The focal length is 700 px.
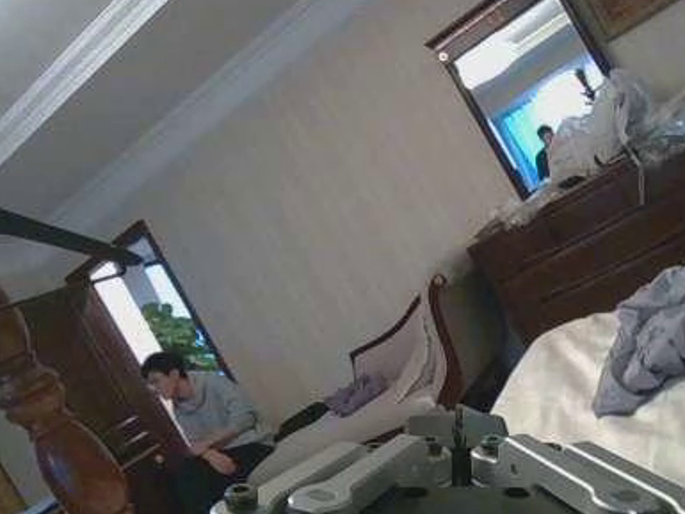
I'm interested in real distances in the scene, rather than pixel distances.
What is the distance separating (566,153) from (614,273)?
60.1cm

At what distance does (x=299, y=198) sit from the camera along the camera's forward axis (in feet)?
14.082

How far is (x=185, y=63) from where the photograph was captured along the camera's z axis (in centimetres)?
391.8

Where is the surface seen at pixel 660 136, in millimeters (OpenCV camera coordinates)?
(1327, -507, 2778)

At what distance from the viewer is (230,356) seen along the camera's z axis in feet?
15.884

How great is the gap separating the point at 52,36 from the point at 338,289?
203.3cm

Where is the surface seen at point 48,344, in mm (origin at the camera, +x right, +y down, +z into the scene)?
(-1987, 597, 4955)

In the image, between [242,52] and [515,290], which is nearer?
[515,290]

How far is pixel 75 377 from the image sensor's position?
16.310 ft

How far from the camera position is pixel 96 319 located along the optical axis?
17.301ft

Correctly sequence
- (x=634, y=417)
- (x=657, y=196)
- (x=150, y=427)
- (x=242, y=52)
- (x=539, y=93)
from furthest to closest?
(x=150, y=427)
(x=242, y=52)
(x=539, y=93)
(x=657, y=196)
(x=634, y=417)

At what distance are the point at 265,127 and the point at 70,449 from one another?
3531mm

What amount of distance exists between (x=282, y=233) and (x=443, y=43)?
1560 millimetres

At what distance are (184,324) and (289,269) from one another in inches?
41.15

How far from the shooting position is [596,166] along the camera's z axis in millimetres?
3085

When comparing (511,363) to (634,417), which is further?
(511,363)

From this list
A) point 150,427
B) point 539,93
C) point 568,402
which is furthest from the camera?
point 150,427

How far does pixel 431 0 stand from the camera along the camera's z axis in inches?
143.20

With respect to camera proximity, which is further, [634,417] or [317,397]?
[317,397]

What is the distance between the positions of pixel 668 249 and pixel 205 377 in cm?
253.8

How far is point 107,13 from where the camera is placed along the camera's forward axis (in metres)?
3.267

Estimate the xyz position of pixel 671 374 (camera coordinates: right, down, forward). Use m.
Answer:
(0.500, 0.179, 1.007)

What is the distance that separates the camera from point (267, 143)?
4.313 metres
